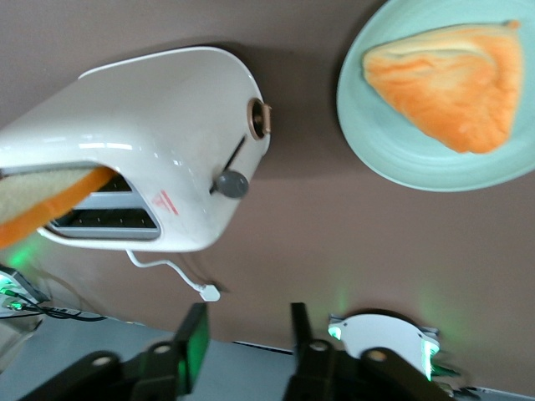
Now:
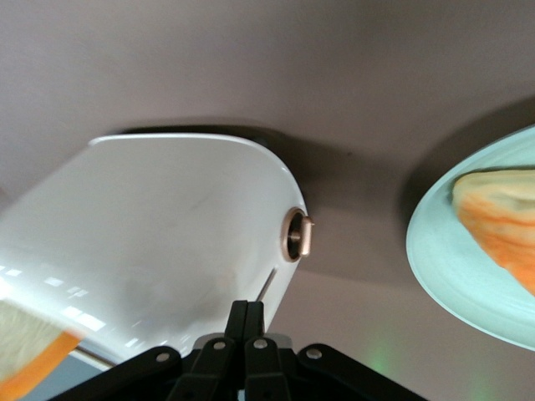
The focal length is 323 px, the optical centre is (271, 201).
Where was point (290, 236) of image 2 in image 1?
[254, 119]
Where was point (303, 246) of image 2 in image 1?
[265, 125]
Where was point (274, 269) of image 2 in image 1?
[245, 136]
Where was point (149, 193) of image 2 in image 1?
[144, 81]
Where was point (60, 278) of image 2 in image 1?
[88, 127]
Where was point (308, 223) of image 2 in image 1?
[266, 106]
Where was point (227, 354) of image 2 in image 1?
on the gripper
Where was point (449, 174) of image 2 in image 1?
[355, 44]
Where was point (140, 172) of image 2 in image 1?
[132, 75]
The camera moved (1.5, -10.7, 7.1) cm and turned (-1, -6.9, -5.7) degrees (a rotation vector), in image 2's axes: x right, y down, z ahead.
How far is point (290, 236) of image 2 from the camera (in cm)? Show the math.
In image 1: (254, 119)
Lens distortion: small
Without the rotation = (254, 119) rotated by (1, 6.9, 5.7) degrees = (301, 113)
Shift in y = 113 - 236 = -123 px
Pixels from centre = 113 - 201 = -88 px
Depth = (focal length * move down - pixels from centre * move ahead) / shift = (323 * (-10.7) - (-88) * 7.1) / (-123) = (-3456.1 - (-624.8)) / (-123) = -2831.3 / (-123) = 23.0 cm
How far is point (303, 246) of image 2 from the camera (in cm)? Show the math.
In image 1: (265, 125)
Lens distortion: small
Without the rotation = (265, 125) rotated by (1, 6.9, 5.7) degrees = (312, 120)
Shift in y = 120 - 246 = -126 px
Pixels from centre = 120 - 201 = -81 px
Depth = (focal length * move down - pixels from centre * move ahead) / shift = (323 * (-10.7) - (-81) * 7.1) / (-126) = (-3456.1 - (-575.1)) / (-126) = -2881 / (-126) = 22.9 cm
